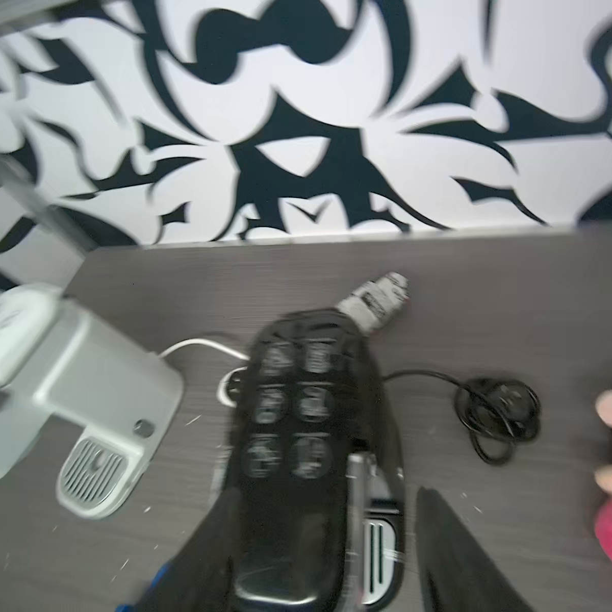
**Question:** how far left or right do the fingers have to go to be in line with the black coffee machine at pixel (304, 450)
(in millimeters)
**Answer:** 21 mm to the left

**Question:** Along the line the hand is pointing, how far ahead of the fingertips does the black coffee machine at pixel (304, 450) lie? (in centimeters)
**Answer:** ~8.9 cm

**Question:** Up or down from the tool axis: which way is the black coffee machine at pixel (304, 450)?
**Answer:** down

